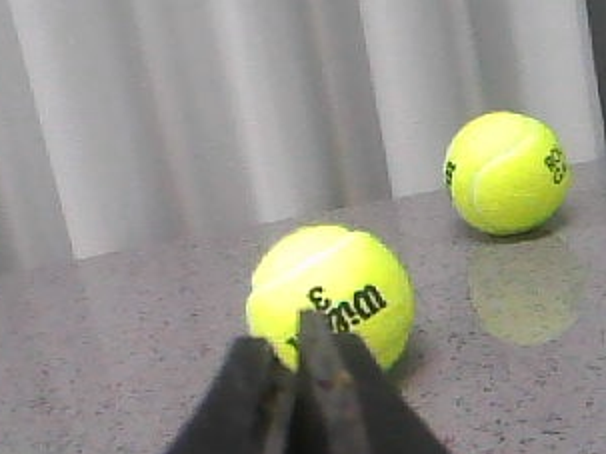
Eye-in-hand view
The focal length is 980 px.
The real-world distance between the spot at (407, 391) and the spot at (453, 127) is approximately 32.2 cm.
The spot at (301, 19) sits 66.7 cm from the camera.
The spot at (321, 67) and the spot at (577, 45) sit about 17.2 cm from each other.
